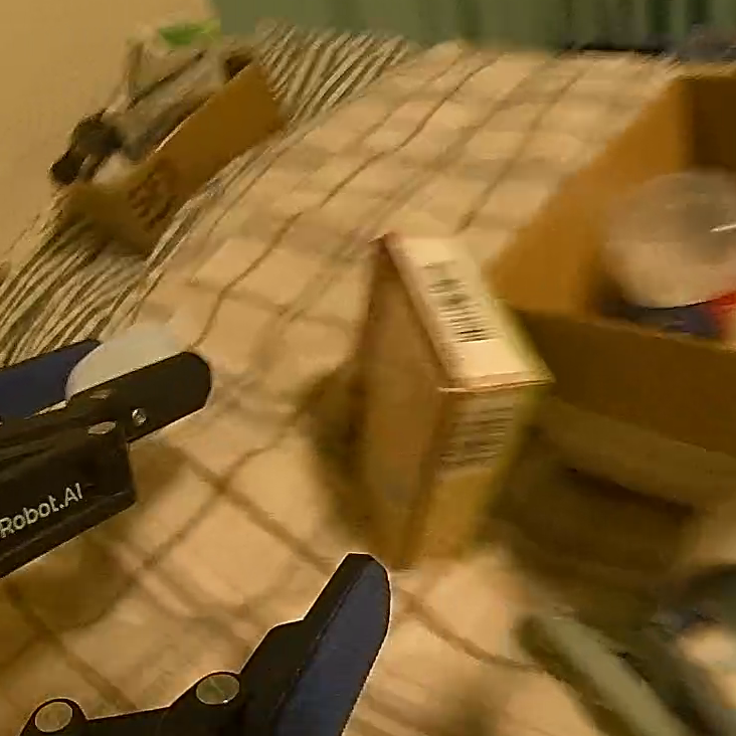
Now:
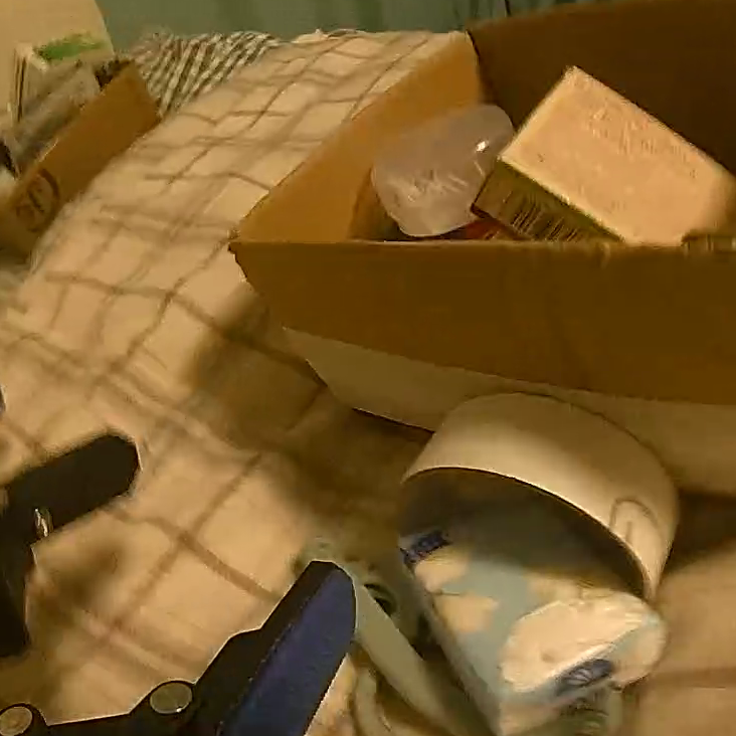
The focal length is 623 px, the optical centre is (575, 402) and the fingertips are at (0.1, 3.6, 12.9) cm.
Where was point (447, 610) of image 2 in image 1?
[726, 686]
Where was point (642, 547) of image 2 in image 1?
out of view
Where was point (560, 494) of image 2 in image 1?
out of view
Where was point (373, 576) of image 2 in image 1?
[620, 645]
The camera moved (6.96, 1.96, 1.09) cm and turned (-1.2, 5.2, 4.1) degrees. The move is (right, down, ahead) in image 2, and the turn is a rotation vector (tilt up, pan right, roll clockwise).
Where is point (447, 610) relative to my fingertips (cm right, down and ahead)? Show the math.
In image 1: (726, 686)
Lens distortion: too large to triangulate
Depth ≈ 16.0 cm
Right of the camera ≈ -3.5 cm
Down from the camera ≈ 5.7 cm
From the fingertips = (right, down, depth) − fingertips = (-3.5, 5.7, 16.0) − (0.1, 3.6, 12.9) = (-3.6, 2.1, 3.1) cm
If I closed now, would that point be between the fingertips? no
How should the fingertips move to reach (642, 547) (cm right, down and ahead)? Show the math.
In image 1: out of view, so can't triangulate
Depth ≈ 15.3 cm
Right of the camera = (x − centre x) × depth ÷ focal length = (642 − 575) × 15.3 ÷ 623 = 1.6 cm
Down from the camera = (y − centre y) × depth ÷ focal length = (547 − 402) × 15.3 ÷ 623 = 3.6 cm
From the fingertips = (right, down, depth) − fingertips = (1.6, 3.6, 15.3) − (0.1, 3.6, 12.9) = (1.5, 0.0, 2.4) cm
If I closed now, would that point be between the fingertips? no
